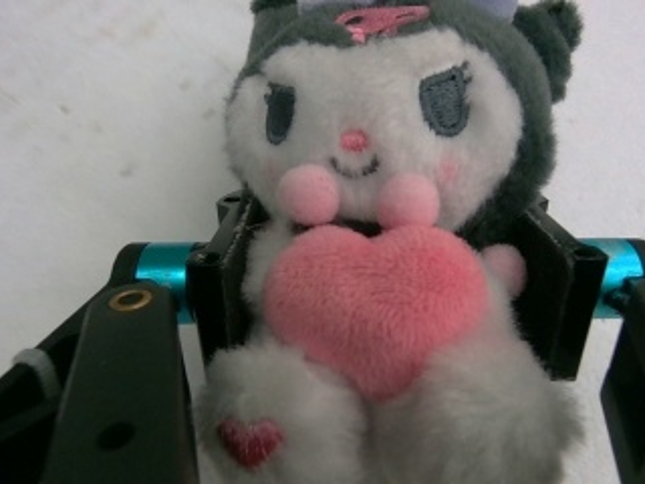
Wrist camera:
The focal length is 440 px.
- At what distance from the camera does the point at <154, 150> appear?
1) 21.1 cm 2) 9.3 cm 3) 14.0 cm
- 3)
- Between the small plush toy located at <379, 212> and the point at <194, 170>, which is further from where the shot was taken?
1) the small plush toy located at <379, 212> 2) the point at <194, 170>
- 2)
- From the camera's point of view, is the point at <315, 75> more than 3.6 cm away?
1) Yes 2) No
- 1)
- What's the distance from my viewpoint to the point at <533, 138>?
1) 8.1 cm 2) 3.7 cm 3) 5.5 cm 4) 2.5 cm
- 1)
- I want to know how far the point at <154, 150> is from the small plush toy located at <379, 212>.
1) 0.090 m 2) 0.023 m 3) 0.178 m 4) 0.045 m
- 1)
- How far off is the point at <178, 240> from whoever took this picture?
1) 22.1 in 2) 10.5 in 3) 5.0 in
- 3)
